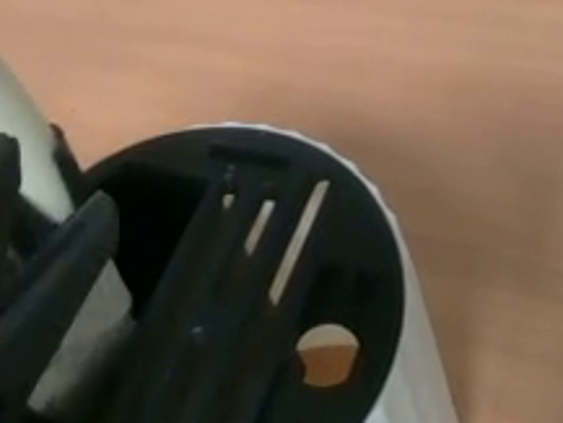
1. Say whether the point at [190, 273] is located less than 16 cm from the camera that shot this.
no
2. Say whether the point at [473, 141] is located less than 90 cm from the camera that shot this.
yes
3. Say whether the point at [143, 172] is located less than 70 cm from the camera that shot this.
yes
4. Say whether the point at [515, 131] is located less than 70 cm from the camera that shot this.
yes
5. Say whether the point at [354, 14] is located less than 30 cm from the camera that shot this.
no
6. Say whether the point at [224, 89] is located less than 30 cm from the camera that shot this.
no
